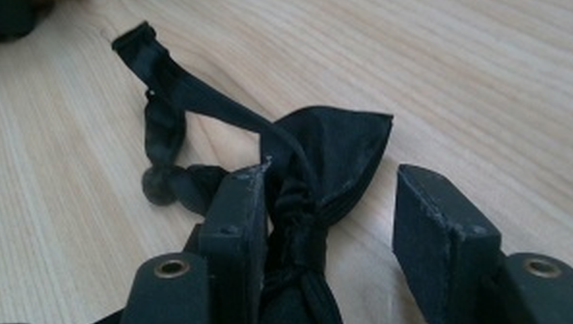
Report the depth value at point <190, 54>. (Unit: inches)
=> about 7.8 inches
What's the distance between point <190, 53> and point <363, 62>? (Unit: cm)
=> about 8.4 centimeters
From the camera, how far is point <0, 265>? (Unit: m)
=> about 0.152 meters
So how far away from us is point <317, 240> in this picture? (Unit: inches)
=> about 4.0 inches
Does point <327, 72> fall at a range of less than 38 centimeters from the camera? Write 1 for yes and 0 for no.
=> 1
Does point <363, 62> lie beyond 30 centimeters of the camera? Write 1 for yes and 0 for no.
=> 0
